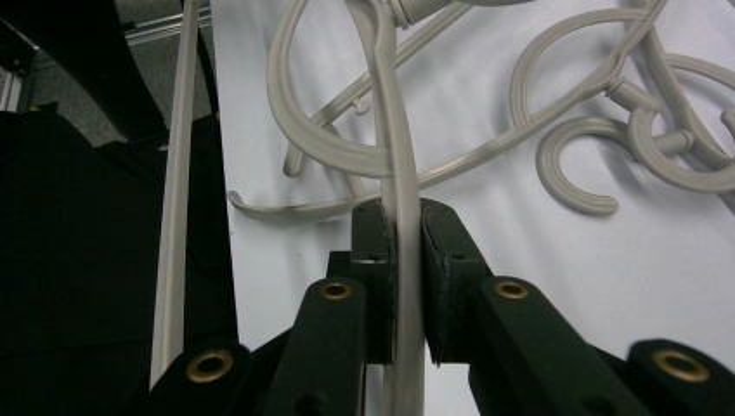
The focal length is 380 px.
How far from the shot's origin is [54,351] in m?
0.256

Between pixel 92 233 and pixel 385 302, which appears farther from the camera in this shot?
pixel 92 233

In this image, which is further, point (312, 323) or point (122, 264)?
point (122, 264)

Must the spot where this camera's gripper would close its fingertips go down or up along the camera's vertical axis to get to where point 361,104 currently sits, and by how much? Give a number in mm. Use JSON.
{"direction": "up", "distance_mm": 72}

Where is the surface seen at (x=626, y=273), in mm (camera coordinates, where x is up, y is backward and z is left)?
(-34, -192, -134)

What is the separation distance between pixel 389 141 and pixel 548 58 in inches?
7.85

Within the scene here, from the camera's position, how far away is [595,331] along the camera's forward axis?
182 mm

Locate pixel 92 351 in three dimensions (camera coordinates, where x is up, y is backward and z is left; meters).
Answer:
(-0.098, -0.256, 0.188)

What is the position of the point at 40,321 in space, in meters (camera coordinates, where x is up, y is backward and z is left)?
(-0.080, -0.264, 0.230)

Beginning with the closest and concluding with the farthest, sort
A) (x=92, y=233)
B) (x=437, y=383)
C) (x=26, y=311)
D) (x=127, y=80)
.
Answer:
(x=437, y=383) < (x=26, y=311) < (x=92, y=233) < (x=127, y=80)

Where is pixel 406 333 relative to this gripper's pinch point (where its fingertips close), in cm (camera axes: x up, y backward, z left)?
(-2.2, 2.8, 0.0)

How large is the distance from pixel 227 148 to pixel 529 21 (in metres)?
0.229

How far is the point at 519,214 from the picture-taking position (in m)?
0.210

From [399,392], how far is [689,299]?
0.184 metres

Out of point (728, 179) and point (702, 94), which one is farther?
point (702, 94)

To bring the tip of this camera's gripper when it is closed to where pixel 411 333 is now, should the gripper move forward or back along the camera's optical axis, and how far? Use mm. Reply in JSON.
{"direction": "back", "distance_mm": 28}

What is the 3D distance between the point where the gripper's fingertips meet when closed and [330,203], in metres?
0.108

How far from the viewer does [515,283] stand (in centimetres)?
7.3

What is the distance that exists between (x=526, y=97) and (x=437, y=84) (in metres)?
0.059

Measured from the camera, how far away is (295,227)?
21.8 centimetres

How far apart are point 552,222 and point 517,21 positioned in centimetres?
15.5

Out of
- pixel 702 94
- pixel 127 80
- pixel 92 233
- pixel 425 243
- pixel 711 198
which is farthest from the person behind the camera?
pixel 127 80

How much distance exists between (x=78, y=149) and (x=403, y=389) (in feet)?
1.314

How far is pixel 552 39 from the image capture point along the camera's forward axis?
232 millimetres

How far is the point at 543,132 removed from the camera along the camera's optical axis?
0.758 ft

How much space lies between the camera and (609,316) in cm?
18.4

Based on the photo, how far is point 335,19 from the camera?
0.284 m
